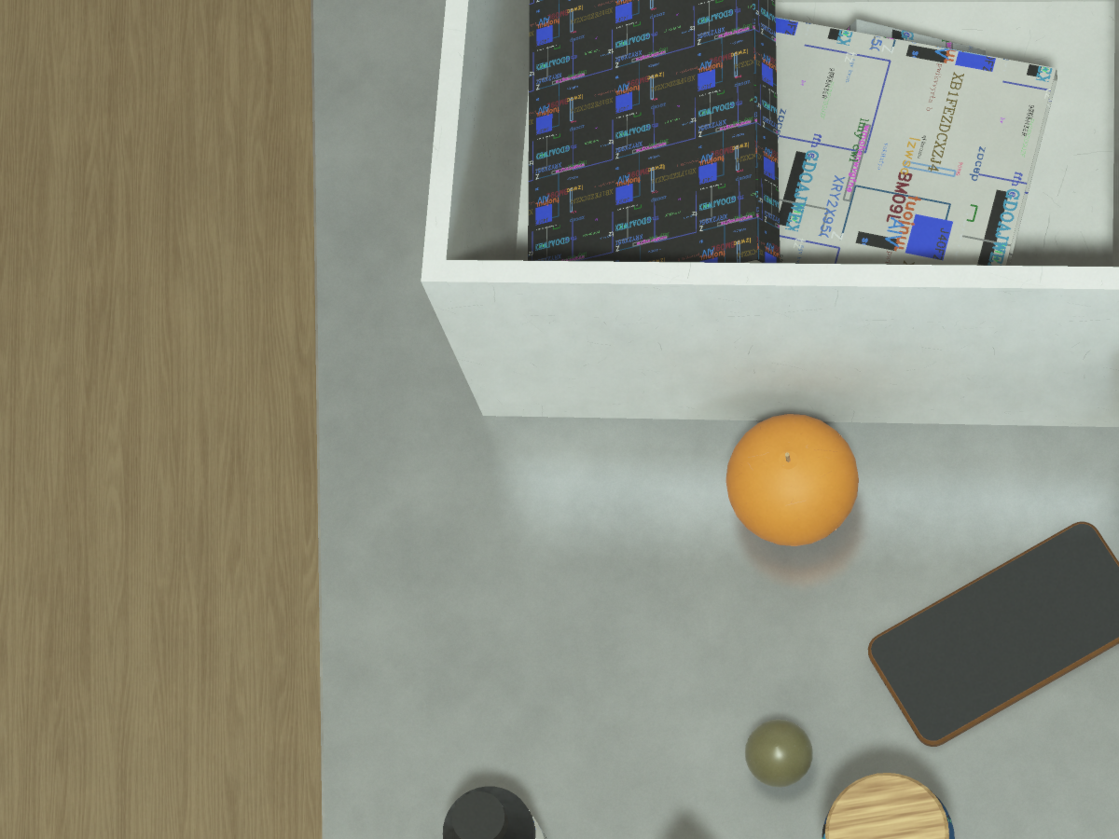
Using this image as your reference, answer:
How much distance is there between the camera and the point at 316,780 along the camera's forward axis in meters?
2.672

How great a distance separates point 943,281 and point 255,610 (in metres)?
1.174

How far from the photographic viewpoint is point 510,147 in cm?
194.0

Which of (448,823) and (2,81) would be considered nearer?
(448,823)

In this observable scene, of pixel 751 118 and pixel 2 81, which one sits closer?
pixel 751 118

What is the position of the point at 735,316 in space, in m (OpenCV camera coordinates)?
(0.099, -0.058, 1.748)

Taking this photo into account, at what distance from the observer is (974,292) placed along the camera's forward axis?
1.690 m

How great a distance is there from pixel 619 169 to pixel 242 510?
1020 mm

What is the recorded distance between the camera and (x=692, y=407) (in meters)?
1.895

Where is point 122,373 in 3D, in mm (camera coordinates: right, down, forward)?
(-399, -42, 2829)

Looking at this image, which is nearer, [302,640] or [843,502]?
[843,502]

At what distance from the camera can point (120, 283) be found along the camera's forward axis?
9.383 feet

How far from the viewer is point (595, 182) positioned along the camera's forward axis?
1.833 meters

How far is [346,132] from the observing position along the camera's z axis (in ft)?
6.613

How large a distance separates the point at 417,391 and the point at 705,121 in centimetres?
27.8

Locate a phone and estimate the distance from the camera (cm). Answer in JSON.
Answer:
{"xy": [1002, 635], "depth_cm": 183.4}

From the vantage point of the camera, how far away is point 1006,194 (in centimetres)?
180.7

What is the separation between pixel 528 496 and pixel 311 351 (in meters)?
0.927
